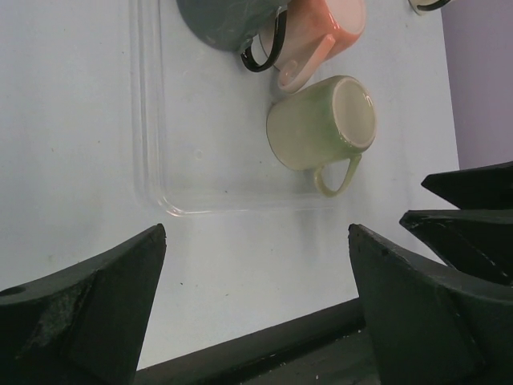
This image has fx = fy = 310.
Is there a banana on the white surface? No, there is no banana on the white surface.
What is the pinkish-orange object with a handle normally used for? It is a mug, normally used for drinking beverages such as coffee or tea.
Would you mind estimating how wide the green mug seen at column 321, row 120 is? About 3.9 in
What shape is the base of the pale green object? Round
